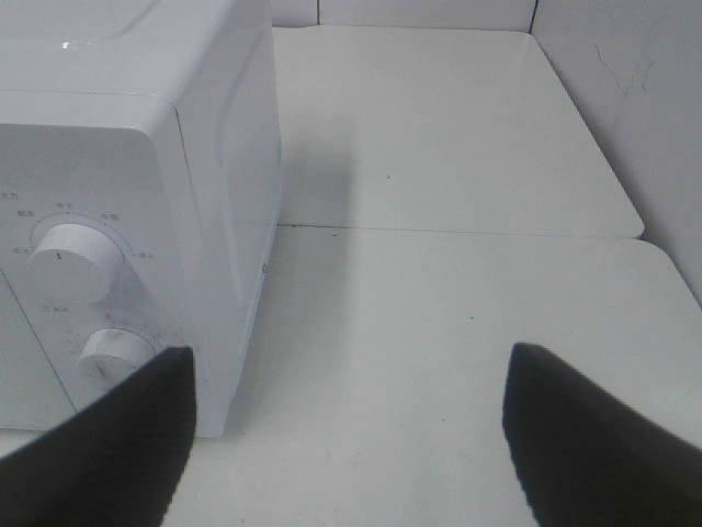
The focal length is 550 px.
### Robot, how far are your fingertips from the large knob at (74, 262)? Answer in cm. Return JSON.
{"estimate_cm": 17.9}

